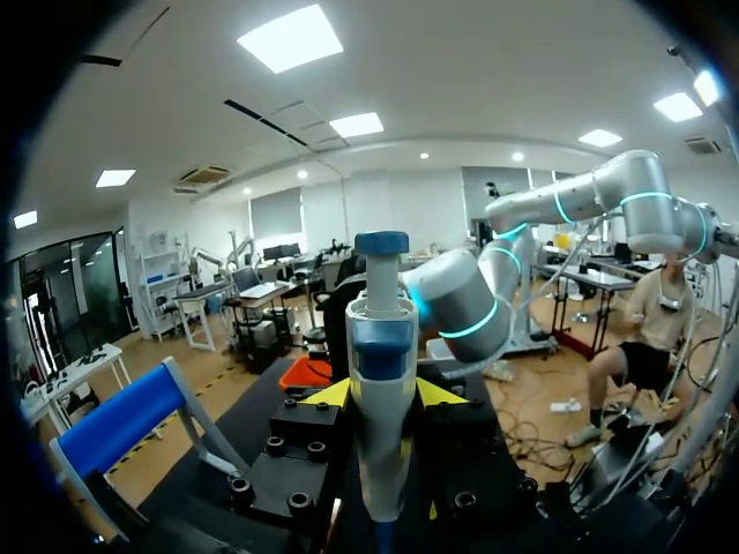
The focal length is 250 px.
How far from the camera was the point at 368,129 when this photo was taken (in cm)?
274.6

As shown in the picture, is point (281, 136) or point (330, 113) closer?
point (330, 113)

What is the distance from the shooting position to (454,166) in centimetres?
463.7

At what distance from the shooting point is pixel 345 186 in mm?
5109

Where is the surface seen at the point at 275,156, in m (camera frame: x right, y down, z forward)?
(-1.682, -2.100, 3.218)

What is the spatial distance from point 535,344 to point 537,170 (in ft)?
15.399

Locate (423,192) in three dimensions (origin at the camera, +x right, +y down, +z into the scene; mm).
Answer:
(880, -2038, 4851)

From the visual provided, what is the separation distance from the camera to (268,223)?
18.322 ft

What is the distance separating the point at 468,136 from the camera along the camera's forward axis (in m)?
3.035

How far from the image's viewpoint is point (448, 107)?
221.0 centimetres

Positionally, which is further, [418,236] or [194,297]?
[418,236]

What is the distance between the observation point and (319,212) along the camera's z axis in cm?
532.4

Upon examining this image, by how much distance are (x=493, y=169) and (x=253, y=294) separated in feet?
17.055

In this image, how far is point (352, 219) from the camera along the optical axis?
520.4 centimetres

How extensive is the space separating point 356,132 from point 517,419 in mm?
3525

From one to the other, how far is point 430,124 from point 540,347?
300.3cm

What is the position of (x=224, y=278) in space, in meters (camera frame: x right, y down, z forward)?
(-2.375, -0.150, 3.169)

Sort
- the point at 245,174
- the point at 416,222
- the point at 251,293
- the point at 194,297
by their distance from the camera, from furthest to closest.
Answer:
the point at 416,222 > the point at 245,174 > the point at 194,297 > the point at 251,293

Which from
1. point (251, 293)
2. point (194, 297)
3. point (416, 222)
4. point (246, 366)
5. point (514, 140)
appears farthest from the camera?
point (416, 222)

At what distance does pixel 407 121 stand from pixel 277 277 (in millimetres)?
4226

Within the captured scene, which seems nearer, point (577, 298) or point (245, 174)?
point (577, 298)

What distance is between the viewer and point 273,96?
1.580 metres

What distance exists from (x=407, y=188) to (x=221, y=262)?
3.899 m
